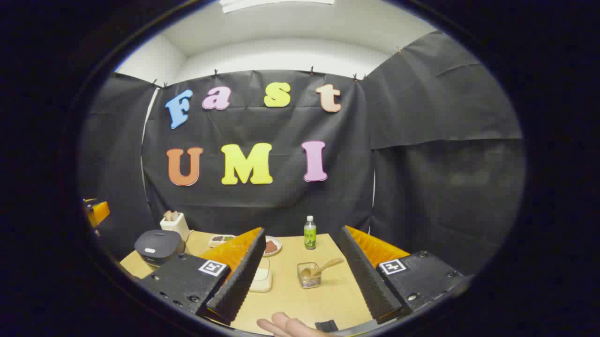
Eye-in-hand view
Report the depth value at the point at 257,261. about 10.3 centimeters
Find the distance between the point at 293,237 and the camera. about 85.0 centimeters
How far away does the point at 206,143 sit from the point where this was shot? about 88.1 centimeters
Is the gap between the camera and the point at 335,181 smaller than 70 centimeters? no
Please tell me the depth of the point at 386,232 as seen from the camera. about 85.6 centimeters
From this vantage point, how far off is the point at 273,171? about 98.3 centimeters
